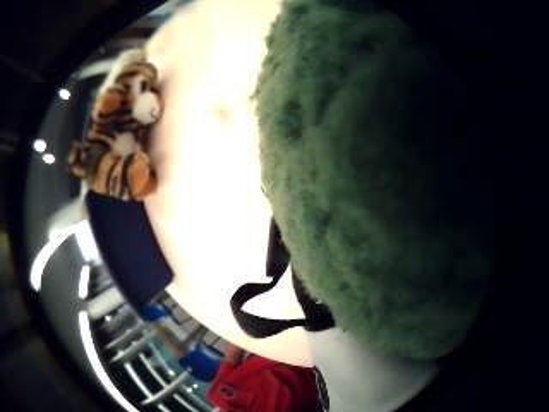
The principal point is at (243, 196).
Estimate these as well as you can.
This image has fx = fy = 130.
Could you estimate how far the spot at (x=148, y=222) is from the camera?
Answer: 173 mm
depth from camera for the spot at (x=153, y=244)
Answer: 171 mm
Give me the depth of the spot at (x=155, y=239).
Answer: 176 mm
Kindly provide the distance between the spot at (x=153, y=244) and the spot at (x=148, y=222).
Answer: 35 mm
